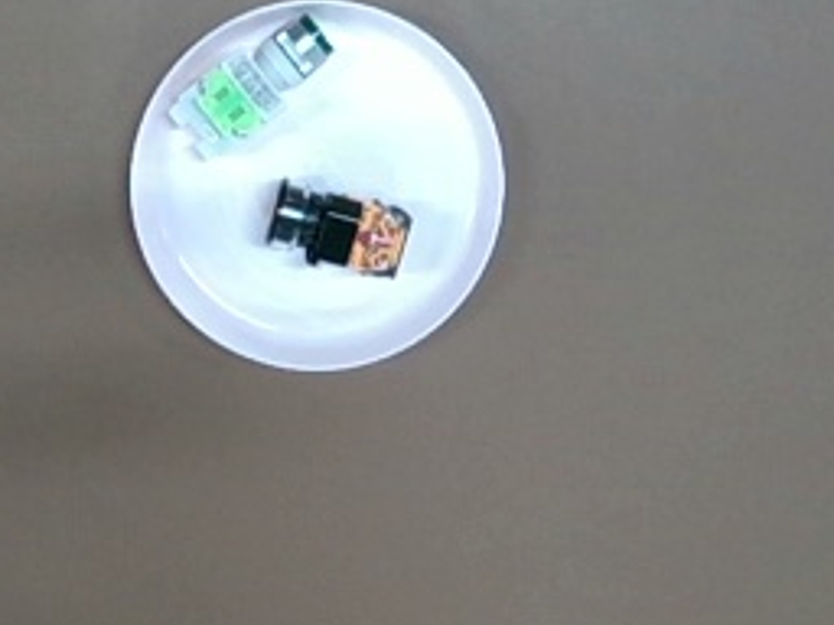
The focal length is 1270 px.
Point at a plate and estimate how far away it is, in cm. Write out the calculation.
Pixel: (412, 148)
Edges: (185, 319), (450, 54)
Size in the image = sqrt((450 - 185)**2 + (319 - 54)**2) = 375 px
Real size ~ 18.7 cm
Distance = focal length * real size / size in the image = 1270 * 18.7 / 375 = 63.3 cm
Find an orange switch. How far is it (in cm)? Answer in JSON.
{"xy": [340, 229], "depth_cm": 62.1}
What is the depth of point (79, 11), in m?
0.634
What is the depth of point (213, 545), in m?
0.671
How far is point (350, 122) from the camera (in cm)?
63.6
